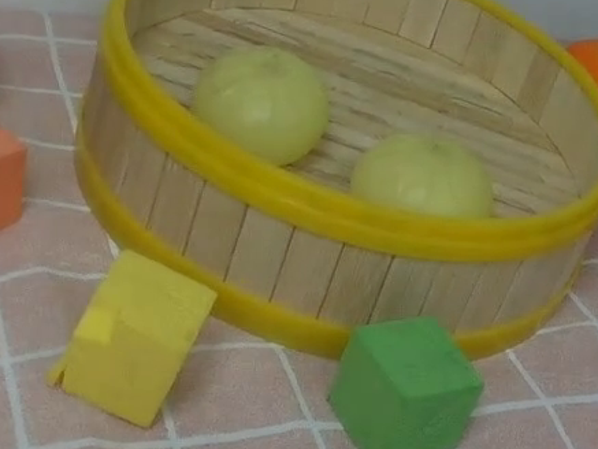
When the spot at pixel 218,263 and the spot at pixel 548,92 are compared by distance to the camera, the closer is the spot at pixel 218,263.
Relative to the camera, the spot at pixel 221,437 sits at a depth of 41 cm.
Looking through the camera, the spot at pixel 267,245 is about 43 cm away.
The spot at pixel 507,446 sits 45 cm from the camera.
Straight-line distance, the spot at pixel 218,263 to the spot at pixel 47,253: 6 cm.
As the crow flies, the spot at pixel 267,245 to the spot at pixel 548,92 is 20 cm.
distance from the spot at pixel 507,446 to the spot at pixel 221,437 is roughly 11 cm
